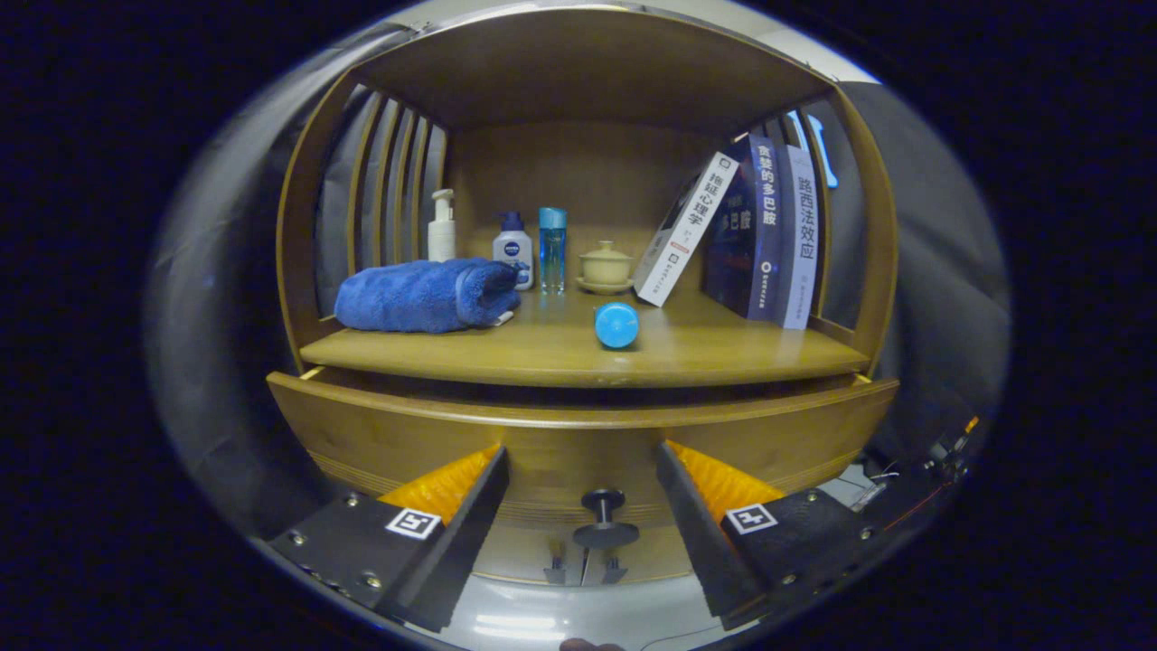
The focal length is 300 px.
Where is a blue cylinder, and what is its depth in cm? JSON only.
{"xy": [616, 324], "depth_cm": 20.9}
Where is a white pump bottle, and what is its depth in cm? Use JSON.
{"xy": [440, 227], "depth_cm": 36.3}
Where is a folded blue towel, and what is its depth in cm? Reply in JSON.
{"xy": [426, 295], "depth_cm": 21.4}
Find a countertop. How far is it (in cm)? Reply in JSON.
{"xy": [541, 358], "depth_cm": 20.1}
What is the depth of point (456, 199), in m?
0.44
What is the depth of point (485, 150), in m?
0.41
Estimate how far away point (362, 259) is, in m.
0.26
